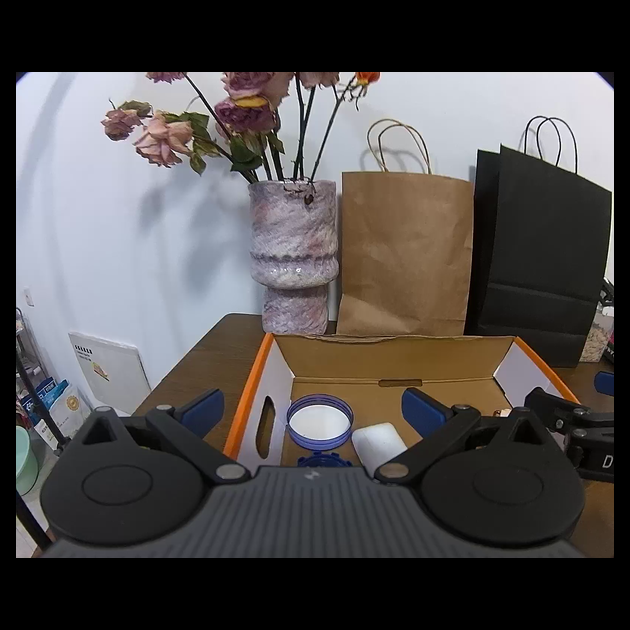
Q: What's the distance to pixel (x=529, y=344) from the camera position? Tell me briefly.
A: I'd estimate 13.7 in.
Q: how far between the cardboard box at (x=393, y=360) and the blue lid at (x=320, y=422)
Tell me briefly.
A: Roughly 4.7 in in a straight line.
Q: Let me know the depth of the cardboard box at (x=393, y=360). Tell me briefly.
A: Its depth is about 12.9 in.
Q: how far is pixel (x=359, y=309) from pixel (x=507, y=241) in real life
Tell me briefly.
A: It's about 10.0 in.
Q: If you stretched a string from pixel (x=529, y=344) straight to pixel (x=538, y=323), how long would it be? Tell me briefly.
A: About 1.5 in apart.
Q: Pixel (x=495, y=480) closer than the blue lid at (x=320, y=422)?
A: Yes.
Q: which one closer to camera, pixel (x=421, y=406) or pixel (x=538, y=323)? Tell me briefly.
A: Pixel (x=421, y=406) is closer.
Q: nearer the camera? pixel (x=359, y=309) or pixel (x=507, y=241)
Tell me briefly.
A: Looks like pixel (x=507, y=241).
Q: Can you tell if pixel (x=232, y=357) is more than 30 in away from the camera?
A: No.
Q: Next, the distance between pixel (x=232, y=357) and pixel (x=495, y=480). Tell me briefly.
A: 15.1 in
